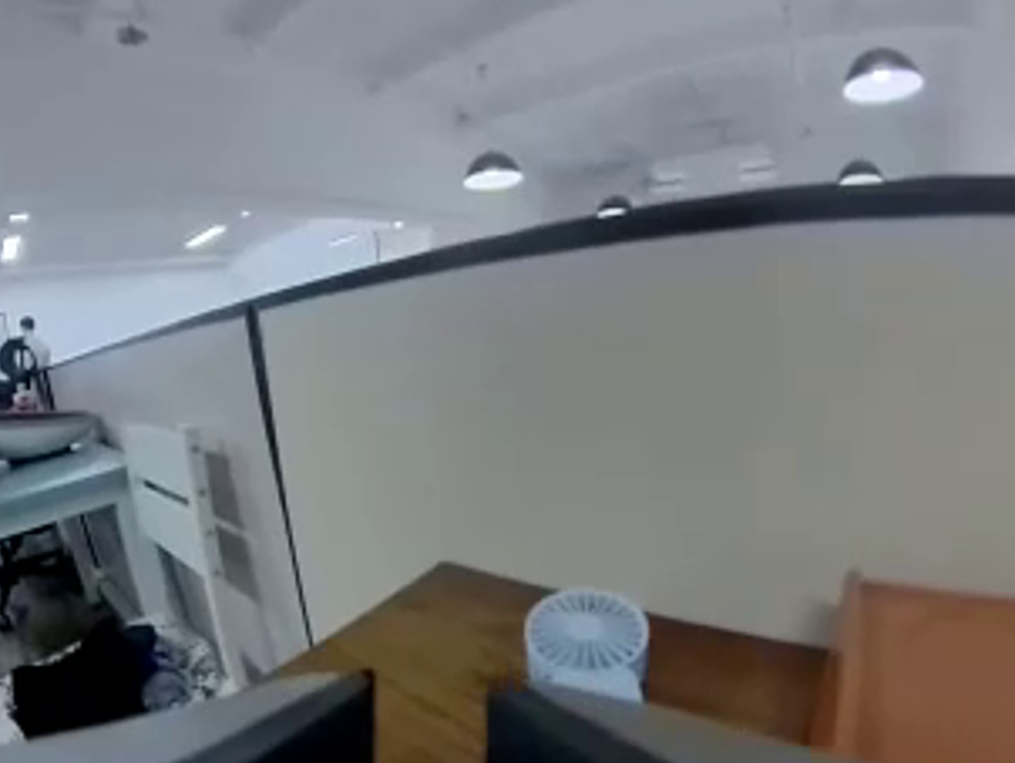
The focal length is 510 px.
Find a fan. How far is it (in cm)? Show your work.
Location: (593, 643)
Endpoints: (526, 634), (646, 652)
Apparent span = √((646 − 526)² + (652 − 634)²) = 121 px
Physical span ≈ 6.7 cm
Depth = focal length × physical span ÷ apparent span = 510 × 6.7 ÷ 121 = 28.2 cm
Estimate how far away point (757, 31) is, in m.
2.969
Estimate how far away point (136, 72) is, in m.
2.900
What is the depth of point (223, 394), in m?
0.690
